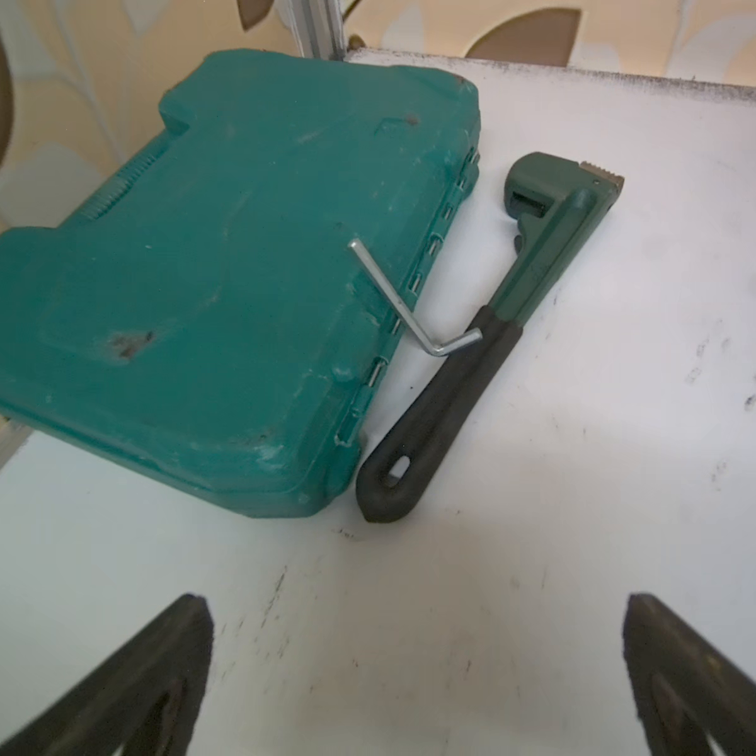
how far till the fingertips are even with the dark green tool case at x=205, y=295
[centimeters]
9.8cm from the fingertips.

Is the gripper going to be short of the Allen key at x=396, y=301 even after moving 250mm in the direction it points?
Nope

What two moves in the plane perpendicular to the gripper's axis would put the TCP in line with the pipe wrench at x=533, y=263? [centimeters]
It's 6.0cm right and 3.8cm up.

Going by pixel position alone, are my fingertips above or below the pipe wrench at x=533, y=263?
In the camera image, the fingertips are below the pipe wrench at x=533, y=263.

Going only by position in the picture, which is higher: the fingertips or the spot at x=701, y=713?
The fingertips are higher in the picture.

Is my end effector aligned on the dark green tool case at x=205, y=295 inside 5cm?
Nope

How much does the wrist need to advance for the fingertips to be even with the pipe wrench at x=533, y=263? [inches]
It's 6.2in.

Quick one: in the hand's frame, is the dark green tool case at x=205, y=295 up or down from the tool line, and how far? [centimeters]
You'd move 4.0cm up.

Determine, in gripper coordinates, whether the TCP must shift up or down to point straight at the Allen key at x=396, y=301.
You'd move up.

